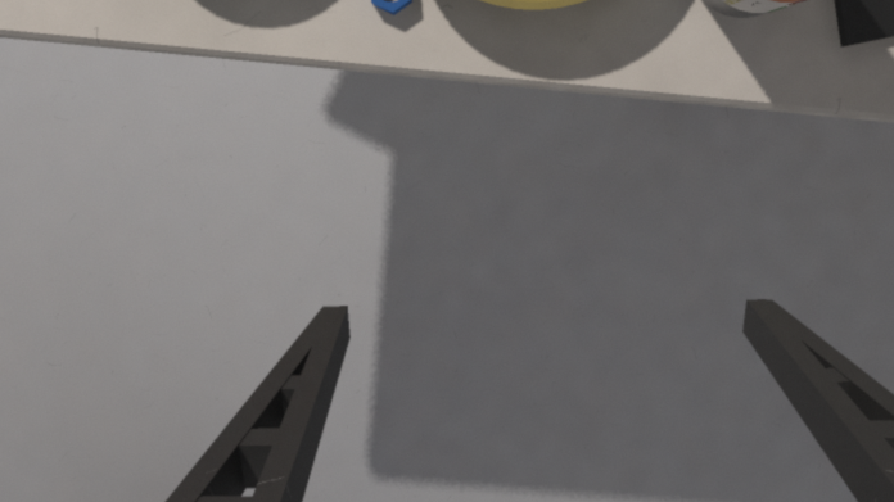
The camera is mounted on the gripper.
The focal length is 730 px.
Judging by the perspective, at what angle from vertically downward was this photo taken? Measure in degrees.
~10 degrees
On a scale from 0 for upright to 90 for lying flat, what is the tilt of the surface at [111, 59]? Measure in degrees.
~90 degrees
